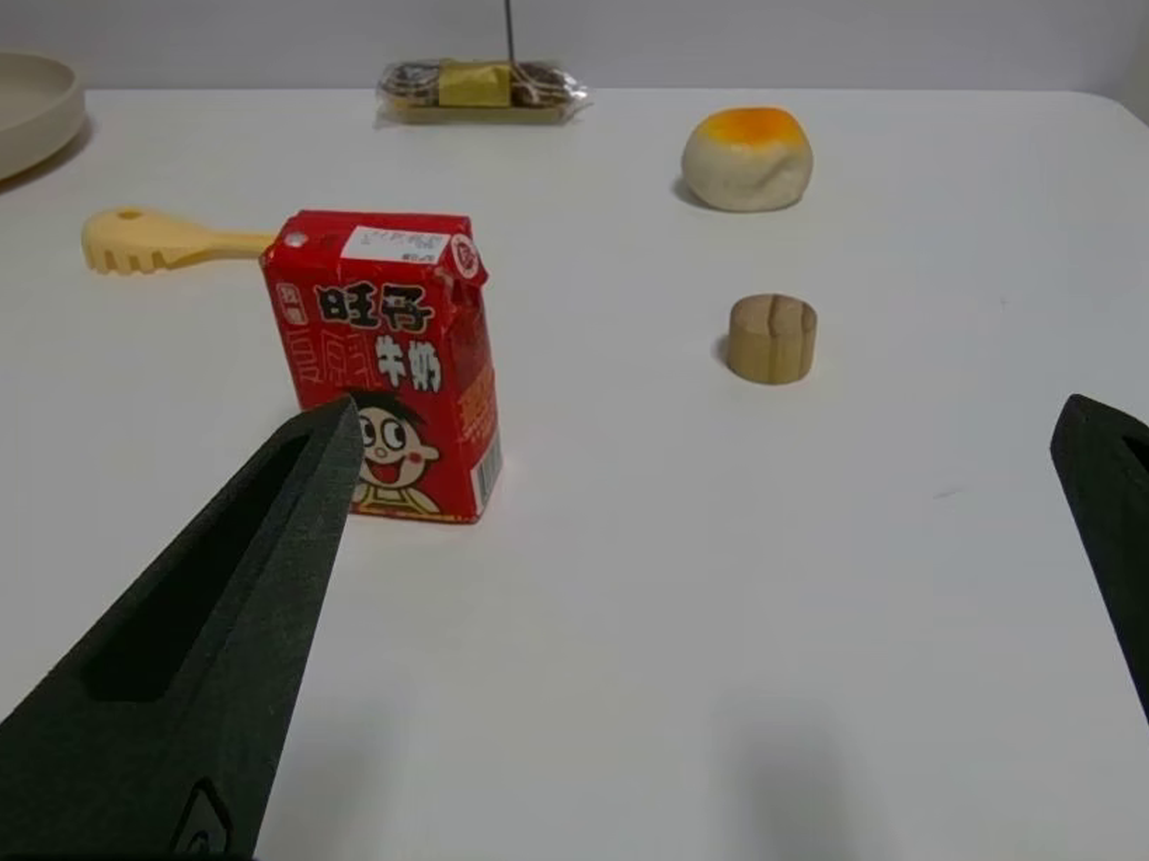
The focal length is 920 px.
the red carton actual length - 9.0 centimeters
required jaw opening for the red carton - 5.4 centimeters
